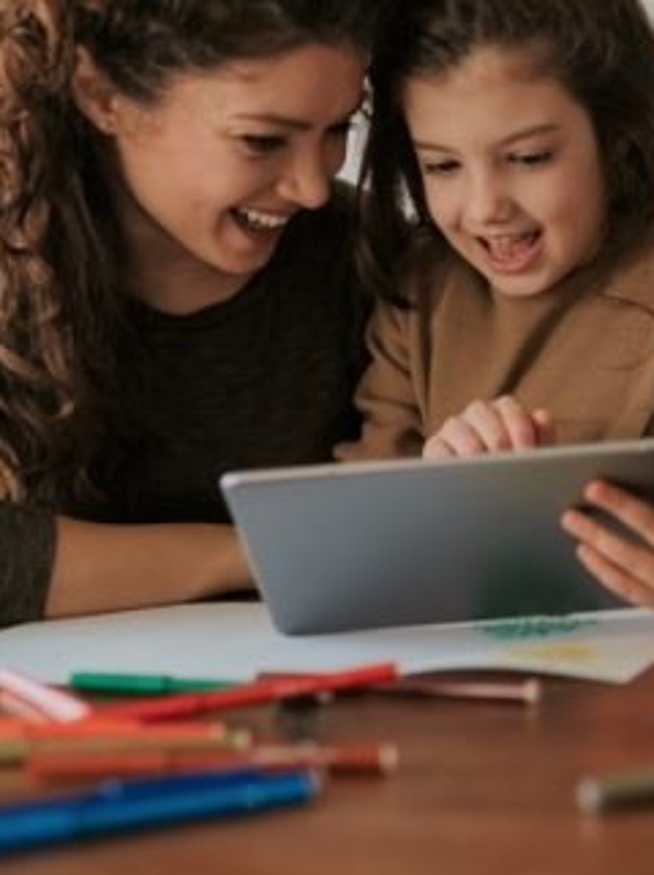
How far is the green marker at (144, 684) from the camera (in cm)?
116.5
